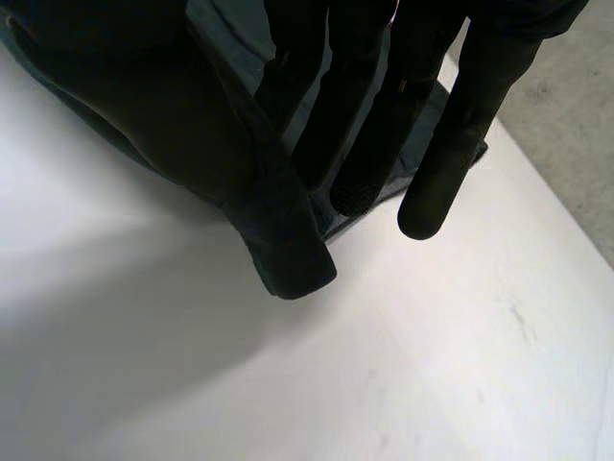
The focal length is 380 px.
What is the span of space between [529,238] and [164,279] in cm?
42.9

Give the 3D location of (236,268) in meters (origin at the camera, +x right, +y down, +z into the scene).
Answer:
(-0.035, 0.021, 0.195)

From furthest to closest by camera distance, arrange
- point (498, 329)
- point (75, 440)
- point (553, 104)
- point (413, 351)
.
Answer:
point (553, 104) → point (498, 329) → point (413, 351) → point (75, 440)

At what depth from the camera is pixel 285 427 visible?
0.169 meters

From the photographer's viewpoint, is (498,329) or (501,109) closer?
(498,329)

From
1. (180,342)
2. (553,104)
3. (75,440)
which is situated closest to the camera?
(75,440)

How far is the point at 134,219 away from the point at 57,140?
51mm

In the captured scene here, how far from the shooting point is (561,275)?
0.449 metres

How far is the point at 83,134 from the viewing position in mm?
183

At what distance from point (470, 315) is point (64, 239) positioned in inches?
10.88

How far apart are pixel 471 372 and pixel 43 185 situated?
0.911 feet

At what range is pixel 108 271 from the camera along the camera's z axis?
158 mm

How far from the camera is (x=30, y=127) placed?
169 mm

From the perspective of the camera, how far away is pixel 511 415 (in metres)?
0.264

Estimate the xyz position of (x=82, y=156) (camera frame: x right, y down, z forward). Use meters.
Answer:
(-0.105, -0.034, 0.178)

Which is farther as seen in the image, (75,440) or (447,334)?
(447,334)

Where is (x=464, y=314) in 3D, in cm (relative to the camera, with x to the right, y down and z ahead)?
(12.5, 6.7, 29.2)

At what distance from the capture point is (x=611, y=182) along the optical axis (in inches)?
22.62

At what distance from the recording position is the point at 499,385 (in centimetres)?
27.3

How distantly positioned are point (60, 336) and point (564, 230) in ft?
2.058

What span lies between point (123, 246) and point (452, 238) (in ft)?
0.897

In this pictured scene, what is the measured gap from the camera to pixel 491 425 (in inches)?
9.74

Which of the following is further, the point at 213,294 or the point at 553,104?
the point at 553,104
